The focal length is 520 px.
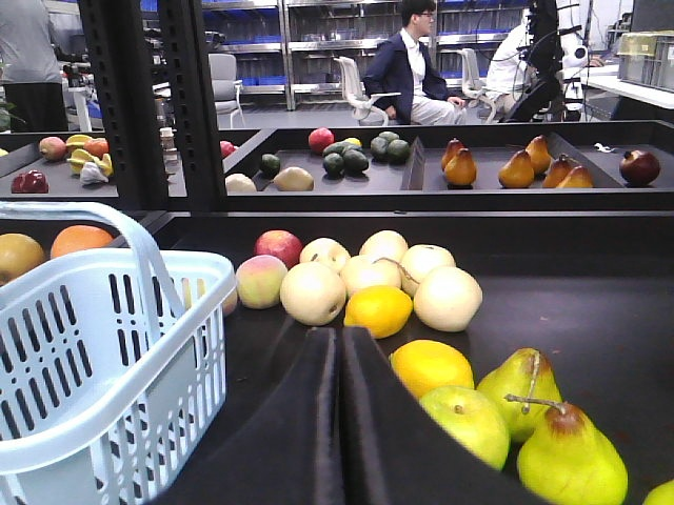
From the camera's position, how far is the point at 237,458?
68 mm

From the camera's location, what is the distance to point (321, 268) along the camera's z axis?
0.681 m

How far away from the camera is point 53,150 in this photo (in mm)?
1676

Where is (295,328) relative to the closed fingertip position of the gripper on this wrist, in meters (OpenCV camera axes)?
(-0.052, 0.091, 0.563)

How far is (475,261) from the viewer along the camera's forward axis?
0.860m

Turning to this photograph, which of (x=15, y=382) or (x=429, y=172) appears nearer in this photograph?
(x=15, y=382)

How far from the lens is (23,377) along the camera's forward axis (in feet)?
1.601

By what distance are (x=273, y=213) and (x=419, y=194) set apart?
10.80 inches

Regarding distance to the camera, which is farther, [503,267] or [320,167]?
[320,167]

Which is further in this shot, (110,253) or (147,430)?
(110,253)

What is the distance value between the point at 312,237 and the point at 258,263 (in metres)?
0.191

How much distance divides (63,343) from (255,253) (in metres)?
0.325

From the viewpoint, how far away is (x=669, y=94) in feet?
7.023

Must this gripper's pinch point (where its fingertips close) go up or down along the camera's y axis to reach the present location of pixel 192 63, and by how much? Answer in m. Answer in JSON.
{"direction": "up", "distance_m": 0.317}

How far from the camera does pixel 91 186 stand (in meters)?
1.392

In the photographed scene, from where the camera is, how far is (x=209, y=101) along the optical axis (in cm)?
92.3

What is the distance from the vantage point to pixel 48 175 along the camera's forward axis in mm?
1528

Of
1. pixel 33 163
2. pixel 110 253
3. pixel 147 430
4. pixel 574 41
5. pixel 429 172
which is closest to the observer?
pixel 147 430

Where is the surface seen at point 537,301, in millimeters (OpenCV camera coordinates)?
(280, 89, 725)

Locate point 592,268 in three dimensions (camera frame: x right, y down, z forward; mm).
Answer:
(398, 49, 812)

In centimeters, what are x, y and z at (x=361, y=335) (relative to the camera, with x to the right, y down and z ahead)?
(0.6, 2.1, 11.4)

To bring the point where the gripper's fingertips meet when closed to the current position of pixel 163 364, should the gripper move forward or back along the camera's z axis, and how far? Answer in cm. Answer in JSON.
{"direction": "forward", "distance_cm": 25.8}

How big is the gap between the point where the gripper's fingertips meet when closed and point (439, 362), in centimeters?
41.2

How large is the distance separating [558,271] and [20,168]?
156.8 cm

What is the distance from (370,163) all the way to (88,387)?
106.2 cm

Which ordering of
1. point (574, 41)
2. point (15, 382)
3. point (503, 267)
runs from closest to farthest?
point (15, 382)
point (503, 267)
point (574, 41)

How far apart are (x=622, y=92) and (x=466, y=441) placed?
2.359 metres
